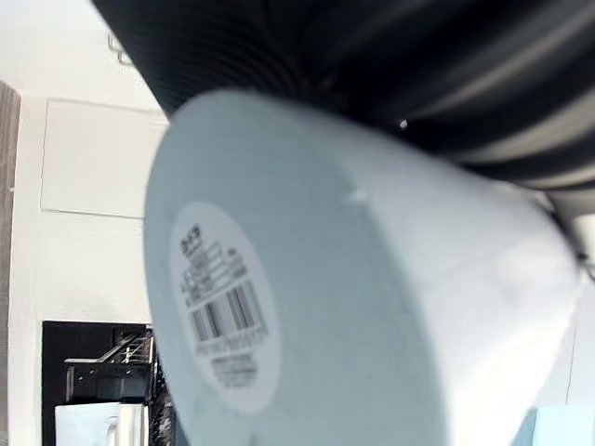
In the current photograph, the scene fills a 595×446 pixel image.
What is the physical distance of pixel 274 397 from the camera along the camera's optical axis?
64mm

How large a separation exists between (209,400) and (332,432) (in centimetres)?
4.5

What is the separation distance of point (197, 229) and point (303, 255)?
0.034m

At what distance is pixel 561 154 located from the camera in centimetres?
5.0

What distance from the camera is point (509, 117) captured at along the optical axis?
0.047 meters

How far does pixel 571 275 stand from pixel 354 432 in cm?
5.7

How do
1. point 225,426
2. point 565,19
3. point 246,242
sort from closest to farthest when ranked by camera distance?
point 565,19, point 246,242, point 225,426

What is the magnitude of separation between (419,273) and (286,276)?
2.3cm

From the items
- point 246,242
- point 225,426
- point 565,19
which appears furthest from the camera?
point 225,426

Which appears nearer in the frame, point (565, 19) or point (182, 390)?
point (565, 19)

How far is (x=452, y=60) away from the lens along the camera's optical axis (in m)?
0.041

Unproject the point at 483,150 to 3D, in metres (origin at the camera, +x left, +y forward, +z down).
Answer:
(-0.031, 0.049, -0.014)

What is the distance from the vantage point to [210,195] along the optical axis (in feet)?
0.208

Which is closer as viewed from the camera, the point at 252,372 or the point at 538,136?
the point at 538,136

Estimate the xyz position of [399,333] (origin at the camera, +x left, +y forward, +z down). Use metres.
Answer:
(-0.014, 0.044, 0.016)

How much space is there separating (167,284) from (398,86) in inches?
3.09

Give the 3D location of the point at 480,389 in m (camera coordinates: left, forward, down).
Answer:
(-0.029, 0.048, 0.027)

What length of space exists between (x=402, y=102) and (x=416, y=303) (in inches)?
1.30

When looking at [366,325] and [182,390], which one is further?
[182,390]

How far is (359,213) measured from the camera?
43 millimetres

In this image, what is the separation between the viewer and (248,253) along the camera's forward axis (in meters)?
0.060

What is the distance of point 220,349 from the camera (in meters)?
0.078

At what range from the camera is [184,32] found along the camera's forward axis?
0.050 m
